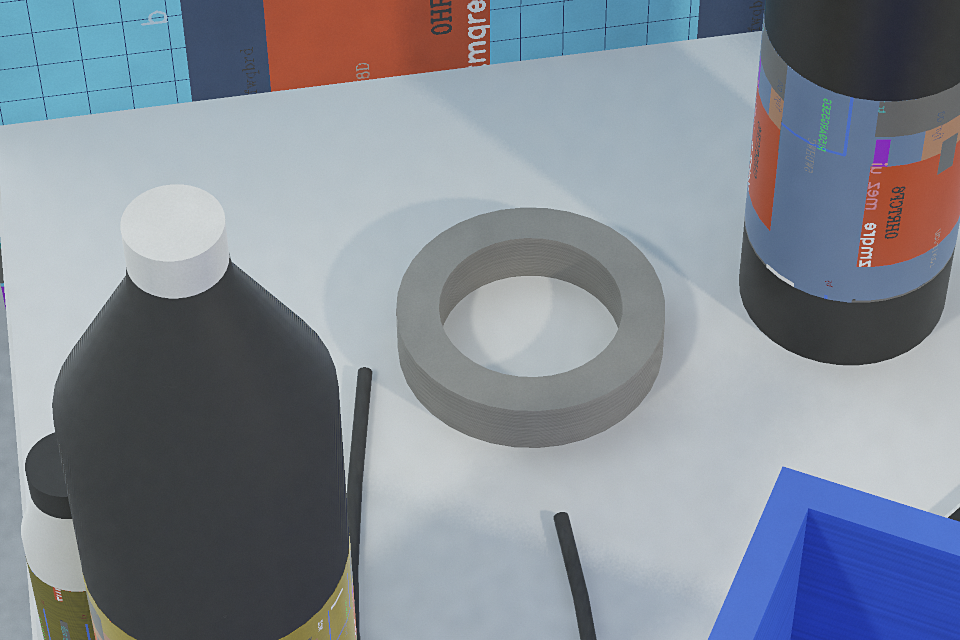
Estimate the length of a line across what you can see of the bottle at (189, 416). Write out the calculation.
Actual span ~ 8.7 cm
Opposite edges: (54, 427), (339, 406)
Apparent span = sqrt((339 - 54)**2 + (427 - 406)**2) = 286 px
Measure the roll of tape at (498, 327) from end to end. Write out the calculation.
Actual span ~ 11.0 cm
Opposite edges: (397, 327), (664, 327)
Apparent span = 664 - 397 = 267 px
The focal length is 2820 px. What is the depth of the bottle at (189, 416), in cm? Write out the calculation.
Distance from the camera = focal length * actual span / apparent span = 2820 * 8.7 / 286 = 85.8 cm
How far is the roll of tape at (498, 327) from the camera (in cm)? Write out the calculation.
Distance from the camera = focal length * actual span / apparent span = 2820 * 11.0 / 267 = 116.2 cm
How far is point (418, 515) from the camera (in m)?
1.12
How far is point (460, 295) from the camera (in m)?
1.20
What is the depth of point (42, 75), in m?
1.25
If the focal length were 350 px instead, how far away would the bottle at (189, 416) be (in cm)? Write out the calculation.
Distance from the camera = focal length * actual span / apparent span = 350 * 8.7 / 286 = 10.6 cm
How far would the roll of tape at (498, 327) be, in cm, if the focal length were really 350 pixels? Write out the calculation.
Distance from the camera = focal length * actual span / apparent span = 350 * 11.0 / 267 = 14.4 cm
